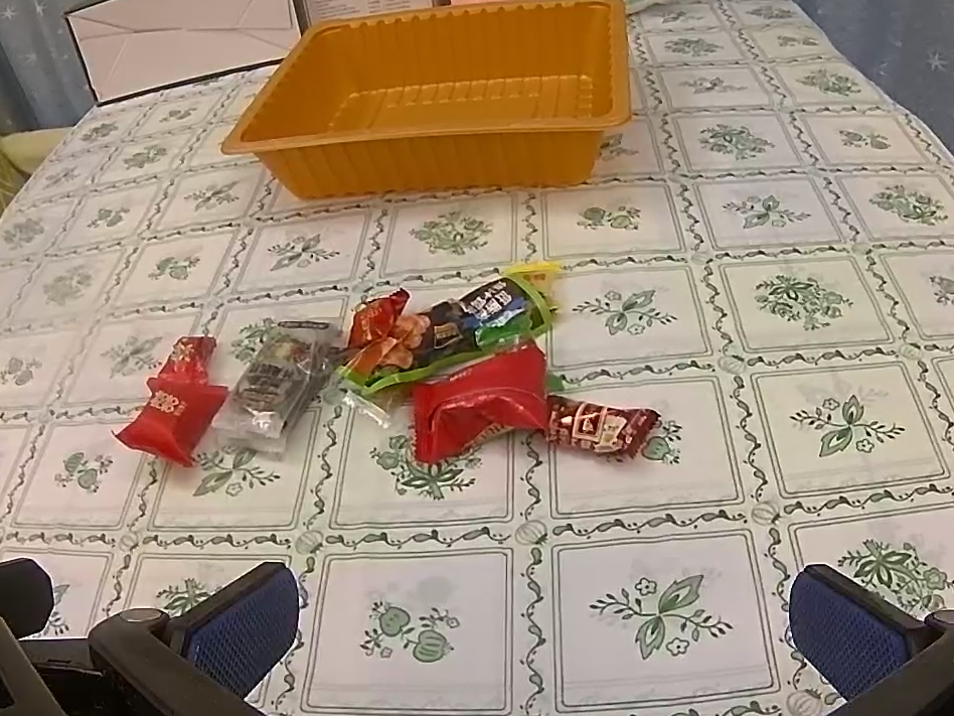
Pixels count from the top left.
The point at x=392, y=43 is 1.8 in above the table.
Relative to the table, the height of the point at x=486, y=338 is 0.7 in.
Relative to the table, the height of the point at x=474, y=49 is 1.3 in.
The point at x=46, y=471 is 0.0 in above the table.
